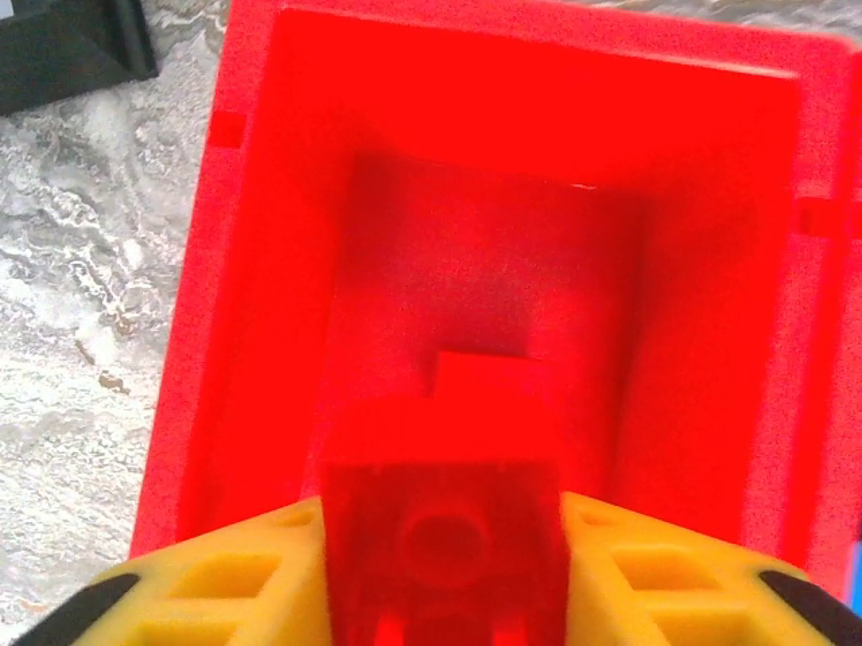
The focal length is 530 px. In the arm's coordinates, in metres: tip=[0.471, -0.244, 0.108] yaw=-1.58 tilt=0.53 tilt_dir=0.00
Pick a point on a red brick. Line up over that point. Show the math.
Red brick: pixel (442, 552)
Going straight down, the gripper lands at: (444, 522)
Gap right in the image ≈ -0.001 m
Gap up in the image ≈ 0.004 m
Image right, in the arm's axes = (cos(yaw), sin(yaw)) = (cos(-1.58), sin(-1.58)) = (-0.009, -1.000)
Image up, in the arm's axes = (-sin(yaw), cos(yaw)) = (1.000, -0.009)
Move = gap right × image right + gap up × image up = -0.001 × (-0.009, -1.000) + 0.004 × (1.000, -0.009) = (0.004, 0.001) m
Target = tip + move = (0.471, -0.244) + (0.004, 0.001) = (0.475, -0.243) m
Distance to move = √(0.004² + 0.001²) = 0.004 m
Lined up before moving (within 0.02 m)? 0.004 < 0.02, so yes
